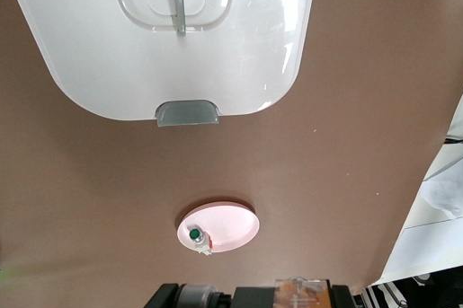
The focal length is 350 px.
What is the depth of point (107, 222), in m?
0.714
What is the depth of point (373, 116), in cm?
65.1
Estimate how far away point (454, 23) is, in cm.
53.7
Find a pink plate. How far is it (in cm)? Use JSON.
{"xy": [233, 229], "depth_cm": 82.0}
